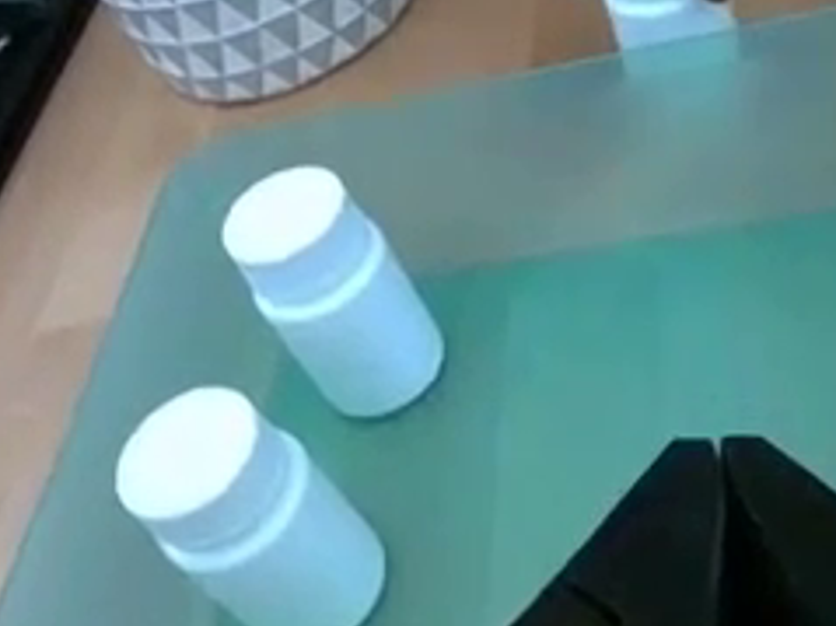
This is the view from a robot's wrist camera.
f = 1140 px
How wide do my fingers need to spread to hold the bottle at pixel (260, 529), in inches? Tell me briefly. Looks like 1.4 inches.
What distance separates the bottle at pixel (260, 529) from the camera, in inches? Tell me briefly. That's 10.2 inches.
